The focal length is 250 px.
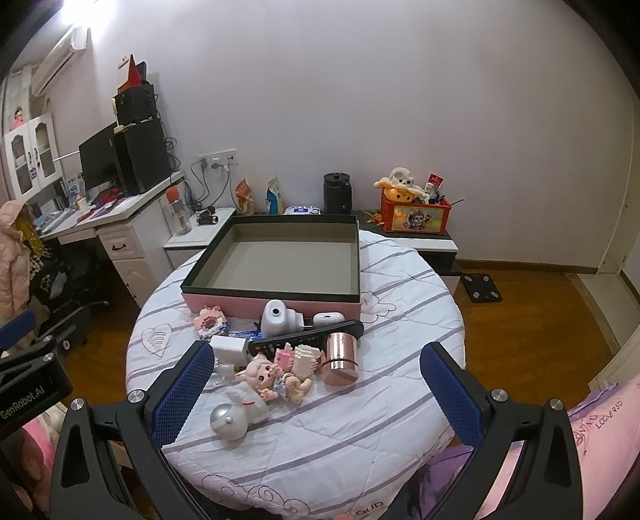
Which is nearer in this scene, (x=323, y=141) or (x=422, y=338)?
(x=422, y=338)

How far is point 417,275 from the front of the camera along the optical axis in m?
0.426

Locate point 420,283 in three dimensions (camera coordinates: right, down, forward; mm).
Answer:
(186, 16, 412)

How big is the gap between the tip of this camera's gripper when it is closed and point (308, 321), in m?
0.223

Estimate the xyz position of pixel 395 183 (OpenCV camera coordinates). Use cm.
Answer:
(35.8, -40.6, 100.8)

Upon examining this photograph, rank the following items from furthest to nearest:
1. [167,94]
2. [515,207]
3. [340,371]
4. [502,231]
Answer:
[502,231] → [515,207] → [167,94] → [340,371]

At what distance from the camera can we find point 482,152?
1029 mm

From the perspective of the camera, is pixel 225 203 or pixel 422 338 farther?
pixel 225 203

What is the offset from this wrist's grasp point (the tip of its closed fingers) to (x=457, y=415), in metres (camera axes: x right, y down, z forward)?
(0.051, 0.015, -0.061)

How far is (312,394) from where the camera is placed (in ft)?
0.895

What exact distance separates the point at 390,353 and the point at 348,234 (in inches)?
11.13

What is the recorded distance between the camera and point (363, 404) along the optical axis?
0.258m

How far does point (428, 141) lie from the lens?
3.467ft

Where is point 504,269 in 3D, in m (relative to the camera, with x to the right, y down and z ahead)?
(1.460, -0.037, 1.499)

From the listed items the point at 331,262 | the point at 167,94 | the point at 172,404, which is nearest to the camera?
the point at 172,404

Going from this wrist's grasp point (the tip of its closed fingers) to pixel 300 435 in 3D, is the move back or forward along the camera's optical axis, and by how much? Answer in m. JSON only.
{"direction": "forward", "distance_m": 0.103}

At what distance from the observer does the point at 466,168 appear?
43.64 inches

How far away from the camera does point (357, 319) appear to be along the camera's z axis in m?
0.347

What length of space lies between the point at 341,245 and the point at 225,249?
247mm

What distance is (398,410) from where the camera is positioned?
0.807 ft

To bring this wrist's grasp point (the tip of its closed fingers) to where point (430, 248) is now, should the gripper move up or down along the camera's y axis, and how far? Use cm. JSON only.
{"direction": "up", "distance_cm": 15.5}

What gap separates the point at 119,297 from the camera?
1477mm

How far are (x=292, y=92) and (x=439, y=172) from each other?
882 mm

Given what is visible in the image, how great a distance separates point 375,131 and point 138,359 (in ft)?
4.225

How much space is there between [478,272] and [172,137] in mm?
2185

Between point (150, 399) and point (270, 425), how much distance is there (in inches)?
8.82

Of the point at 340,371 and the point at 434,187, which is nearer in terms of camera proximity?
the point at 340,371
